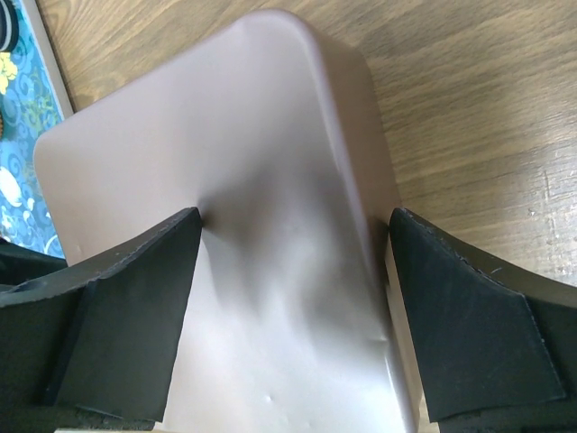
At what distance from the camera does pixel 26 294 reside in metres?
0.066

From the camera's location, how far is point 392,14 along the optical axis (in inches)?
6.82

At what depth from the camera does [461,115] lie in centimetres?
16.5

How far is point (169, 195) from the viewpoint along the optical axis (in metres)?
0.159

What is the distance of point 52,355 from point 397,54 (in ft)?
0.595

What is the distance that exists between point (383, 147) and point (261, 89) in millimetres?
72

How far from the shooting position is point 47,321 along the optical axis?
6.3 centimetres

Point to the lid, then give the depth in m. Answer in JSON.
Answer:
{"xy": [261, 162], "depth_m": 0.135}

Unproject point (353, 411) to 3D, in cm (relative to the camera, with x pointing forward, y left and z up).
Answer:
(13.6, -2.4, -7.5)

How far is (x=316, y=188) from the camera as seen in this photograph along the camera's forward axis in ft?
0.417

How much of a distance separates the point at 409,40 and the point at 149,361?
177 mm

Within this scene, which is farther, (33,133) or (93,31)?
(33,133)

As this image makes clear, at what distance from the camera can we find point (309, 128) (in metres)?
0.123

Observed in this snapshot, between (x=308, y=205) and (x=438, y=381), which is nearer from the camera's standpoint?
(x=438, y=381)

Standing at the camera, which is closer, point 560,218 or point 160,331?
point 160,331

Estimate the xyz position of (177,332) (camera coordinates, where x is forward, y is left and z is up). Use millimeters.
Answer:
(124, 41, -40)

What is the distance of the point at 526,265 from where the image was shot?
0.520 feet

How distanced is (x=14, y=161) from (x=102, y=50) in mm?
153
